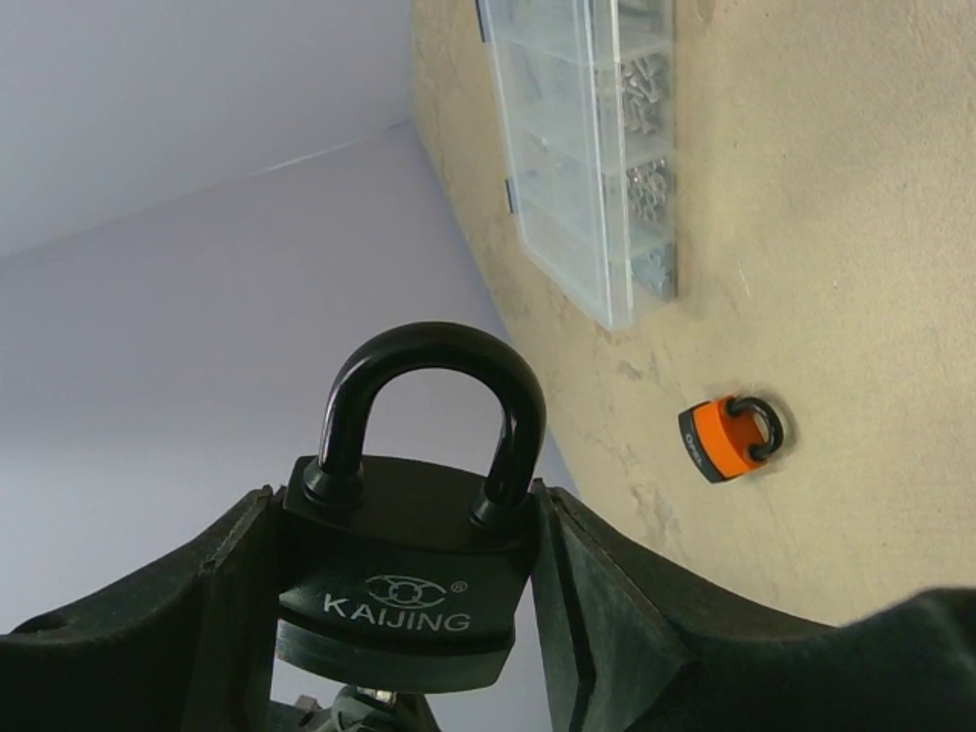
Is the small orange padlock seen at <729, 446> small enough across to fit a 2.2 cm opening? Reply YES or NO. NO.
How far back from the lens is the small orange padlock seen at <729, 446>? Somewhere near 354 mm.
